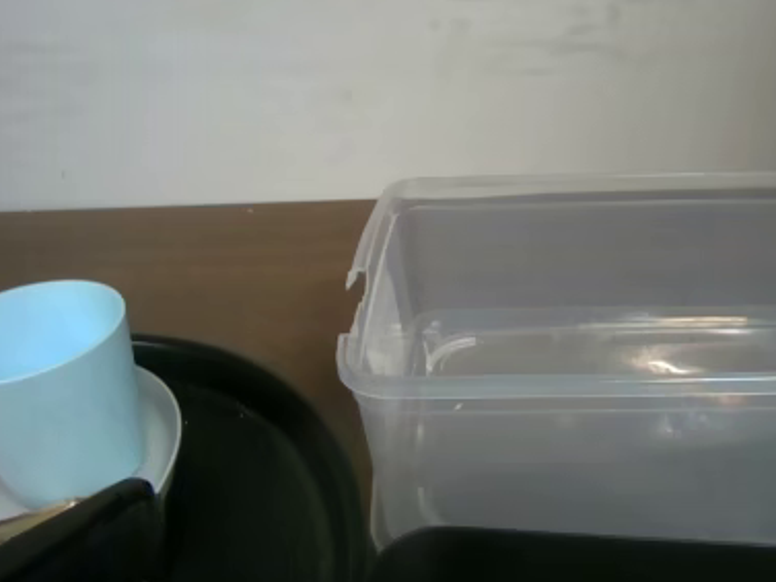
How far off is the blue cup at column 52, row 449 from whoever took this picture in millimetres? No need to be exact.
It's 266 mm away.
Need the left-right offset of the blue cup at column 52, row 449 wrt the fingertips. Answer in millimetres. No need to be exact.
About 172 mm to the left.
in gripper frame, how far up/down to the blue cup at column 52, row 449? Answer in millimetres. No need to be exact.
Go 104 mm down.
